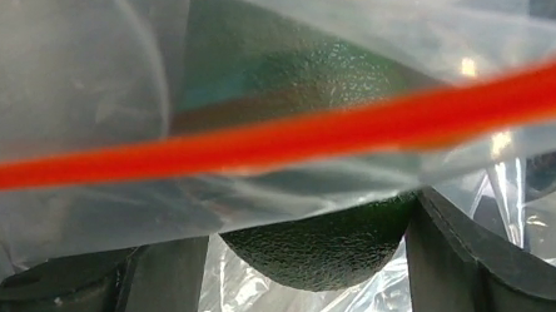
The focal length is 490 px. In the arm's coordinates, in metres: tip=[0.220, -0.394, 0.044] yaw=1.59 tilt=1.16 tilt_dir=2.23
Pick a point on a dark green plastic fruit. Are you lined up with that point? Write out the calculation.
Dark green plastic fruit: at (261, 65)
Where the gripper would land if lowered straight down: (224, 171)
Error right in the picture ≈ -0.030 m, ignoring height (the point only appears right of the landing spot because of the viewpoint)
Error up in the picture ≈ 0.043 m
Picture right, in the arm's axes = (cos(yaw), sin(yaw)) = (cos(1.59), sin(1.59)) = (-0.019, 1.000)
Picture up, in the arm's axes = (-sin(yaw), cos(yaw)) = (-1.000, -0.019)
Move = error right × picture right + error up × picture up = -0.030 × (-0.019, 1.000) + 0.043 × (-1.000, -0.019) = (-0.042, -0.031) m
Goal = tip + move = (0.220, -0.394) + (-0.042, -0.031) = (0.178, -0.425) m
Length of the move = √((-0.042)² + (-0.031)²) = 0.052 m
Lined up (within 0.02 m)? 0.052 ≥ 0.02, so no
